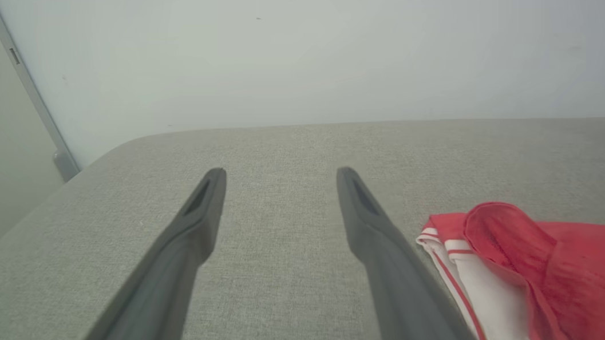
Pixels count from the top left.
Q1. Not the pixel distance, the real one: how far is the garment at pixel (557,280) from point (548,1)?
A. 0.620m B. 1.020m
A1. A. 0.620m

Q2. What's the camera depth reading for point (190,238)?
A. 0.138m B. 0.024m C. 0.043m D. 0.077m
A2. D. 0.077m

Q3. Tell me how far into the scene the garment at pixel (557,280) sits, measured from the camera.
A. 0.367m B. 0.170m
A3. B. 0.170m

